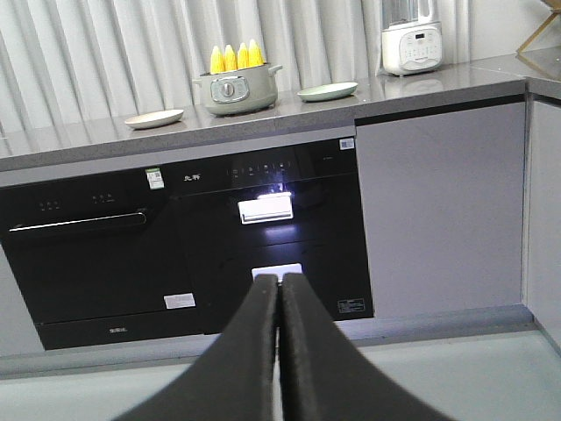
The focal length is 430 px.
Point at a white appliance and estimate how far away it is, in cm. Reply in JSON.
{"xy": [412, 32], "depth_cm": 151.7}
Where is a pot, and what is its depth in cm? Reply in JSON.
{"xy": [244, 89], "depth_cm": 131.3}
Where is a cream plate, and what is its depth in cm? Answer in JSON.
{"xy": [331, 91], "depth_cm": 132.2}
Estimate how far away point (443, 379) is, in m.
1.296
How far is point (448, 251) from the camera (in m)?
1.354
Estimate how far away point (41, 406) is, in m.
1.465
